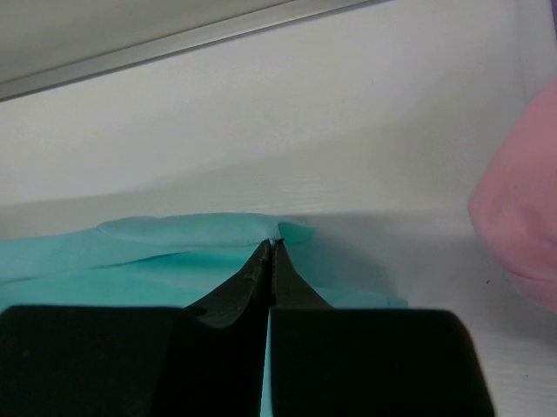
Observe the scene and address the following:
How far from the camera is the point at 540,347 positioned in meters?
0.219

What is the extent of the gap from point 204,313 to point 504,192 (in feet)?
0.425

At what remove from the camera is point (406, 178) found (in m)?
0.262

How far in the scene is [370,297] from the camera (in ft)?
0.840

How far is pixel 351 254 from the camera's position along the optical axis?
26.7cm

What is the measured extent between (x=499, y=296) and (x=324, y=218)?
0.134m

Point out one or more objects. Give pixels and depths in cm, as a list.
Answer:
- metal strip (173, 42): 36.2 cm

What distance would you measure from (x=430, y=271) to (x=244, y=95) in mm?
222

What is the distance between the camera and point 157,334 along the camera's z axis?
33mm

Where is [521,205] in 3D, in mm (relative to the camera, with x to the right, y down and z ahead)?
(94, 0, 134)

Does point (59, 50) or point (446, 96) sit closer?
point (446, 96)

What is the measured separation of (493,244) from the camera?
0.466ft

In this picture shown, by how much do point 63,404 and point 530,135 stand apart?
0.170m

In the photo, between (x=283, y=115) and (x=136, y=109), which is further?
(x=136, y=109)

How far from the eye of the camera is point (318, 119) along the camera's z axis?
0.960 feet

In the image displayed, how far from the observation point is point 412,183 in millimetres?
260

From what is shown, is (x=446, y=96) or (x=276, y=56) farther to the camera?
(x=276, y=56)

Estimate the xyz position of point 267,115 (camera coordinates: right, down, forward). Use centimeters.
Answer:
(-1.7, -8.2, 31.0)
